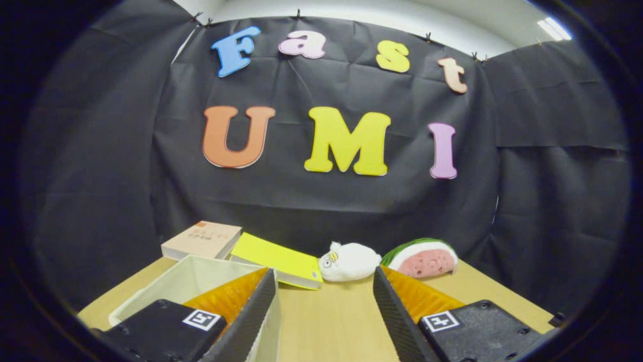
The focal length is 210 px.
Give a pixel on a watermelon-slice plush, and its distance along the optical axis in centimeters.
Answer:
(425, 258), 52.9 centimeters

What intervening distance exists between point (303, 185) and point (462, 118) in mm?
868

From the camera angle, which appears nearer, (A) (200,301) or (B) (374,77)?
(A) (200,301)

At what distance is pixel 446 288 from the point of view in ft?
1.436

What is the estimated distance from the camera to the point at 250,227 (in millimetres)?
795

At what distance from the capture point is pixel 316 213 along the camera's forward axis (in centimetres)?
81.6

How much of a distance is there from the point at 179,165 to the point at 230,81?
1.578ft

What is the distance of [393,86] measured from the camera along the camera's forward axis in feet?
2.662

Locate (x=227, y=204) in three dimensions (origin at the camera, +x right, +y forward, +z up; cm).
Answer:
(-38.6, 78.2, -10.9)

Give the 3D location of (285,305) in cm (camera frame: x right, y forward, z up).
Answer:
(-8.6, 39.4, -33.2)

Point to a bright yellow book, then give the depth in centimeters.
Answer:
(278, 259), 52.7 centimeters

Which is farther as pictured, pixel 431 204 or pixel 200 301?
pixel 431 204

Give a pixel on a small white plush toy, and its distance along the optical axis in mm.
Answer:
[349,261], 531 mm

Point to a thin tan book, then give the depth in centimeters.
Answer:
(201, 240), 48.3 centimeters

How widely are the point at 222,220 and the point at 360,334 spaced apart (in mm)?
710

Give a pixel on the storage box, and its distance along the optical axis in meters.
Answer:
[195,280], 0.318 meters

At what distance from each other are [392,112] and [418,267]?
0.712 metres

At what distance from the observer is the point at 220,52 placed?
0.737 meters

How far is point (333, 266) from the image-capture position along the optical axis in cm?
53.3

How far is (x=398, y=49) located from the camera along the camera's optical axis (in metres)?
0.805

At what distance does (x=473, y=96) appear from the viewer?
81.9 cm

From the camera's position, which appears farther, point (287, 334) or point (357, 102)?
point (357, 102)
